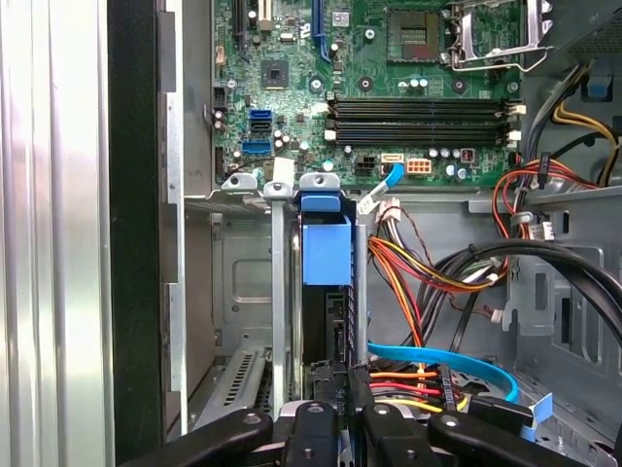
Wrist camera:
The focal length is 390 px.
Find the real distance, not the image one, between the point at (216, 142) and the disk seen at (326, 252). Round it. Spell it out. Seven inches
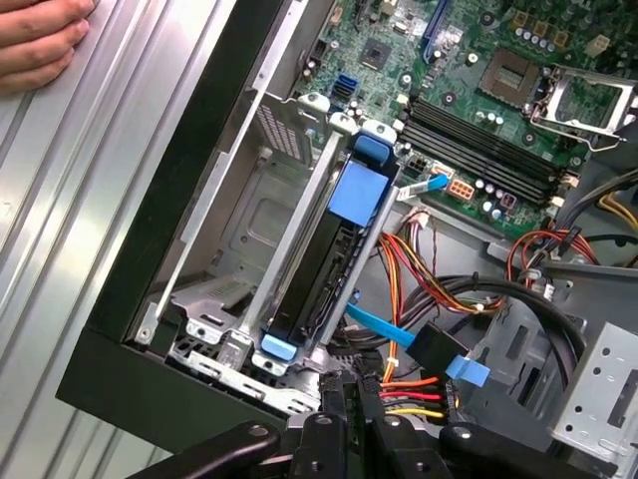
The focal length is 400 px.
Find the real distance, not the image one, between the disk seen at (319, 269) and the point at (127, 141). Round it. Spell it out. Ten inches
